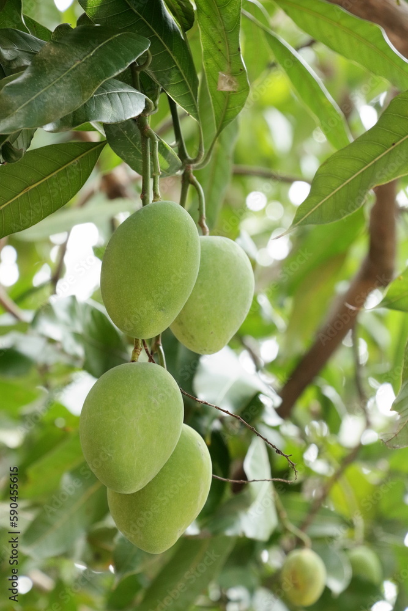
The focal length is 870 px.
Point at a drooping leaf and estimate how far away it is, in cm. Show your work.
Pixel: (310, 90)
Edge pixels: (248, 13), (347, 144)
Apparent size = sqrt((347 - 248)^2 + (144 - 13)^2) = 164 px
Actual size ≈ 16.6 cm
Distance = focal length * actual size / apparent size = 870 * 16.6 / 164 = 88.1 cm
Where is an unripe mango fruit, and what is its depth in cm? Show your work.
Pixel: (150, 269)
Edge pixels: (129, 335), (171, 201)
Apparent size = sqrt((171 - 129)^2 + (335 - 201)^2) = 140 px
Actual size ≈ 9.8 cm
Distance = focal length * actual size / apparent size = 870 * 9.8 / 140 = 60.9 cm
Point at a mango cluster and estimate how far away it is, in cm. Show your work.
Pixel: (148, 392)
Edge pixels: (138, 546), (180, 206)
Apparent size = sqrt((180 - 138)^2 + (546 - 206)^2) = 343 px
Actual size ≈ 24.4 cm
Distance = focal length * actual size / apparent size = 870 * 24.4 / 343 = 61.9 cm
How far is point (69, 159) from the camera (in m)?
0.711
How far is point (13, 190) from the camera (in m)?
0.686
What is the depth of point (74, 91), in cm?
58.5
